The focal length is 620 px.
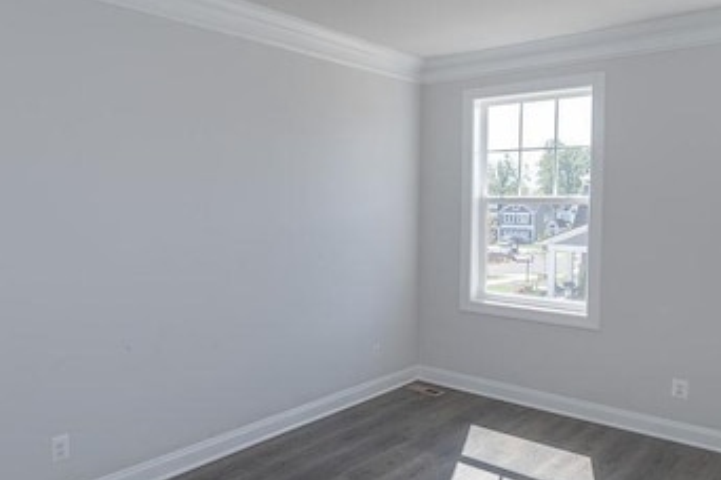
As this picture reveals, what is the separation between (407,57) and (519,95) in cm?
90

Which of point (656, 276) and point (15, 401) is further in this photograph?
point (656, 276)

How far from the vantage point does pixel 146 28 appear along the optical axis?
3073mm

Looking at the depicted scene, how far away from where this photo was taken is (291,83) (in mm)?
4026

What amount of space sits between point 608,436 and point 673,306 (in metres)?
0.94

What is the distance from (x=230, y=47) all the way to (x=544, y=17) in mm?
1995

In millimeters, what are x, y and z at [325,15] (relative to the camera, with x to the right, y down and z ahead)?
(-232, -1387, 3798)

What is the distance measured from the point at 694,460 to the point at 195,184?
3.37 metres

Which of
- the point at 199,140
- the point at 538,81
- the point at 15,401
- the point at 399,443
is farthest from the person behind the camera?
the point at 538,81

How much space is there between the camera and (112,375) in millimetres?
3023

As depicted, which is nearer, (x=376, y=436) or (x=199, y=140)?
(x=199, y=140)

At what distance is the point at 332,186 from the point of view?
4.42 metres

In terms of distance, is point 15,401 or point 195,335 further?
point 195,335

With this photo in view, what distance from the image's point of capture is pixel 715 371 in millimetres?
4208

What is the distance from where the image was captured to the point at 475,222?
5.15 m

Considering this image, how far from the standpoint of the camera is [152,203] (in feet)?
10.4

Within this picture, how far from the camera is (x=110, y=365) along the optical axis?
9.87 feet

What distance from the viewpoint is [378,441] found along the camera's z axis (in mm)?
4038

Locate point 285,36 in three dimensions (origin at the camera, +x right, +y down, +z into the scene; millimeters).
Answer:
(-494, -1304, 3903)

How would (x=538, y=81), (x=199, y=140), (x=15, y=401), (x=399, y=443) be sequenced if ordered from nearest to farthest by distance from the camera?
(x=15, y=401) → (x=199, y=140) → (x=399, y=443) → (x=538, y=81)

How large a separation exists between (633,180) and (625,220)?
0.89 ft

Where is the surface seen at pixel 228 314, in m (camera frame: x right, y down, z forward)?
(-0.81, 0.45, 3.66)

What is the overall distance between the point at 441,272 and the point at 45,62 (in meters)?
3.54
